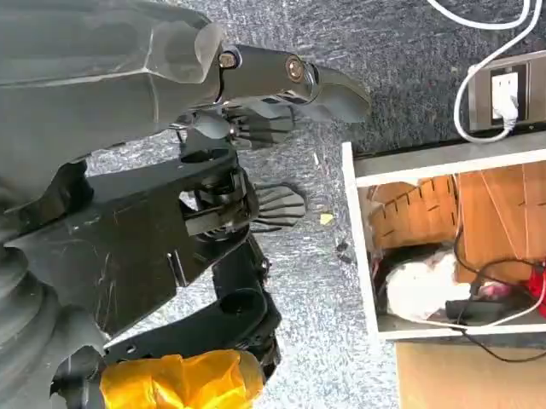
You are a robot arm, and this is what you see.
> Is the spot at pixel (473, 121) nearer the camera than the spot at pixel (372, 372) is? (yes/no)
Yes.
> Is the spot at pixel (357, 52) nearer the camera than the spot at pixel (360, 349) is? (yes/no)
Yes.
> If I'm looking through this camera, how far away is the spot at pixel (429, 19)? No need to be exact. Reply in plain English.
Estimated at 681 mm.
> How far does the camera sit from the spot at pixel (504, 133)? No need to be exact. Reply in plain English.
Roughly 699 mm from the viewpoint.
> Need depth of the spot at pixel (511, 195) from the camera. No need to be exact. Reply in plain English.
Around 724 mm.
